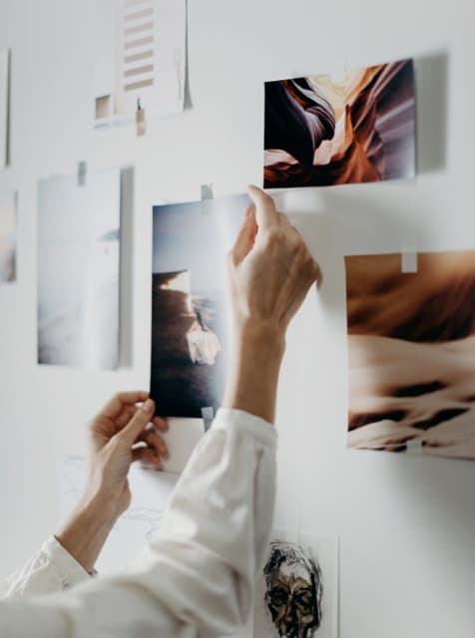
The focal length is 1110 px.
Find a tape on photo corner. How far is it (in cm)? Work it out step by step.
Position in the image: (140, 120)
Edges: (139, 98), (141, 137)
Size in the image = √((141 − 139)² + (137 − 98)²) = 39 px
Actual size ≈ 4.3 cm
Depth = focal length × actual size ÷ size in the image = 1110 × 4.3 ÷ 39 = 122.4 cm
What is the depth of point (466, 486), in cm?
103.8
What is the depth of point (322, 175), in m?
1.098
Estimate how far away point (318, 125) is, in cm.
109.6
